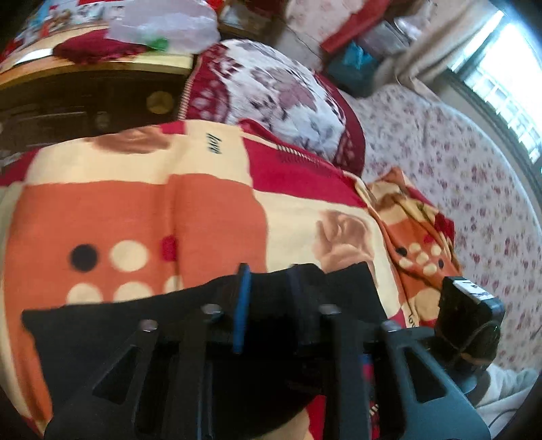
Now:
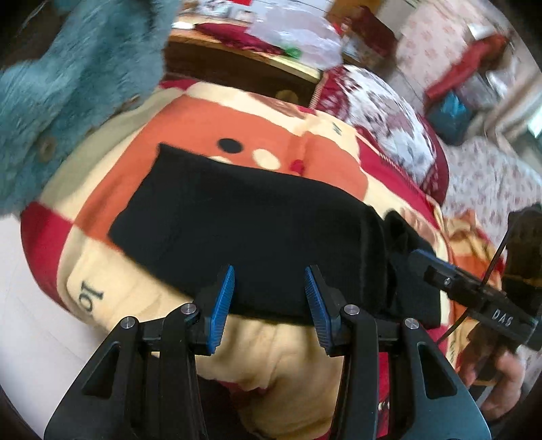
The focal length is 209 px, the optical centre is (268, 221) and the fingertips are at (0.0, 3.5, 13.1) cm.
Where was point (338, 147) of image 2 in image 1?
[217, 179]
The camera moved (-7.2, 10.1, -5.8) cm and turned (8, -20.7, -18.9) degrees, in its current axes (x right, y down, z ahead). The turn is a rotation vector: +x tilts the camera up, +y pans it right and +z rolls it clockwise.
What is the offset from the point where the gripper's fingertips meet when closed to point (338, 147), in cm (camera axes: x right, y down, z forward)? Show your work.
In image 1: (217, 179)
Lens distortion: too large to triangulate
Estimated depth ≈ 30.5 cm
Right of the camera ≈ 11.1 cm
Down from the camera ≈ -11.9 cm
Offset = (right, down, depth) - fingertips = (11.1, -11.9, 30.5) - (0.0, 3.5, 13.1) = (11.1, -15.4, 17.4) cm
Between the fingers? no
